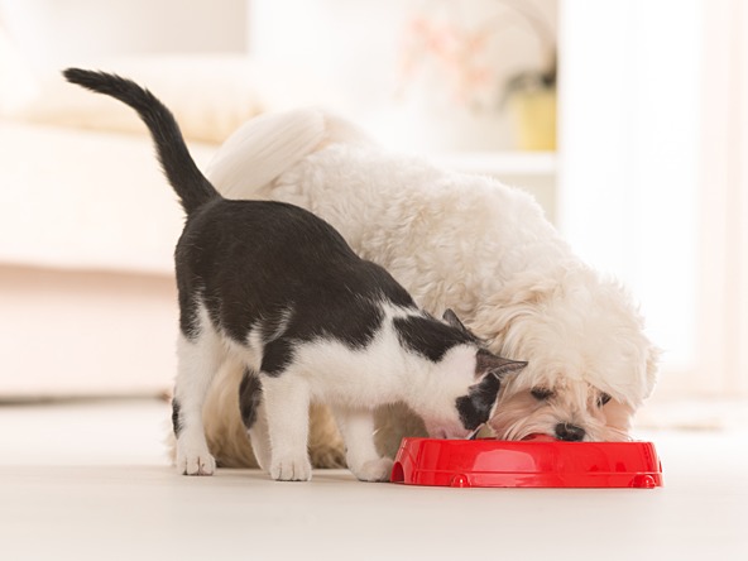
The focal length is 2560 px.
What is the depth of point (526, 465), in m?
1.867
